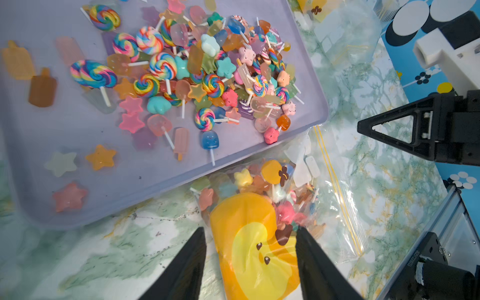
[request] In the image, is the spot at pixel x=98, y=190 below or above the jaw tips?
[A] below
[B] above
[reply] B
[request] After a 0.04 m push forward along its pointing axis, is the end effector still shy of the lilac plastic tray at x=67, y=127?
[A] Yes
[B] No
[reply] A
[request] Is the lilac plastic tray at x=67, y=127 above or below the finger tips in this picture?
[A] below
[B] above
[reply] B
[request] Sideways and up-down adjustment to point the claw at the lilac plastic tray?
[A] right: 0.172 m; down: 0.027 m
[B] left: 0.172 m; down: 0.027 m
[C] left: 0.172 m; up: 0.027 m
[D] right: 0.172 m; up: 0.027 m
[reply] C
